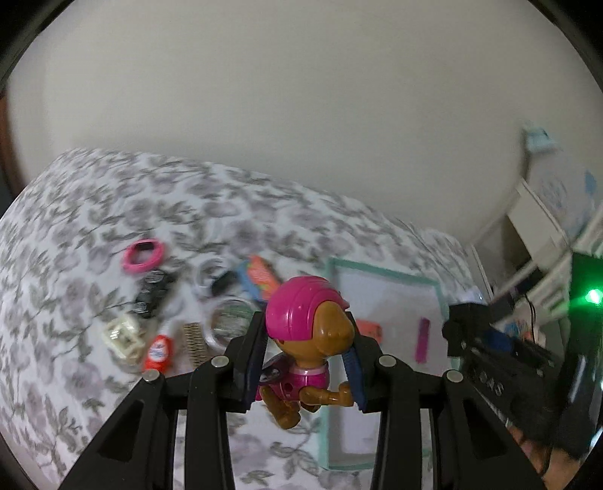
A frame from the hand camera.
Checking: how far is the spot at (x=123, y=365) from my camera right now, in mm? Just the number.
198
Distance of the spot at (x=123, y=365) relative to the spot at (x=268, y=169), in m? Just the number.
0.470
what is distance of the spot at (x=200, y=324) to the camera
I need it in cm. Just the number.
26.5
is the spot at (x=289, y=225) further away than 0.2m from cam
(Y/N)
Y
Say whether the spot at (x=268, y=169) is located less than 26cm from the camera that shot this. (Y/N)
N
